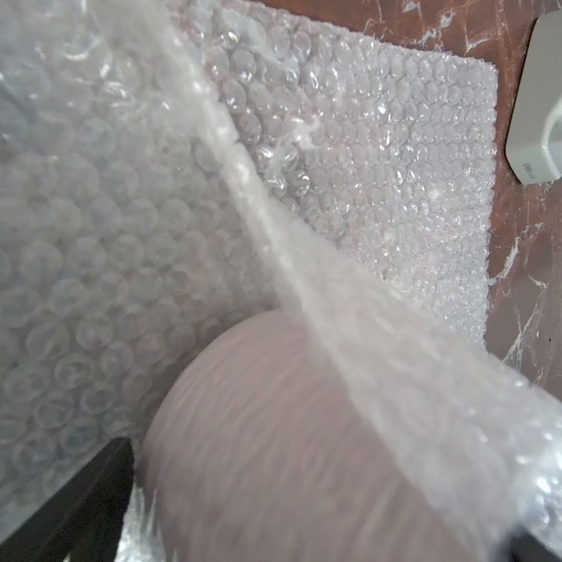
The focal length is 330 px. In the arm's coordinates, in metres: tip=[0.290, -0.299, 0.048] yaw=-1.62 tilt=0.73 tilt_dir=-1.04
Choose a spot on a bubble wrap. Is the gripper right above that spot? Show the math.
Bubble wrap: pixel (47, 227)
Where the gripper would land: (214, 403)
Gap right in the picture ≈ -0.048 m
Gap up in the picture ≈ 0.061 m
Picture right, in the arm's axes = (cos(yaw), sin(yaw)) = (cos(-1.62), sin(-1.62)) = (-0.049, -0.999)
Picture up, in the arm's axes = (-sin(yaw), cos(yaw)) = (0.999, -0.049)
Move = gap right × picture right + gap up × picture up = -0.048 × (-0.049, -0.999) + 0.061 × (0.999, -0.049) = (0.063, 0.045) m
Target = tip + move = (0.290, -0.299) + (0.063, 0.045) = (0.353, -0.254) m
Distance to move = √(0.063² + 0.045²) = 0.077 m
Lined up (within 0.02 m)? 0.077 ≥ 0.02, so no
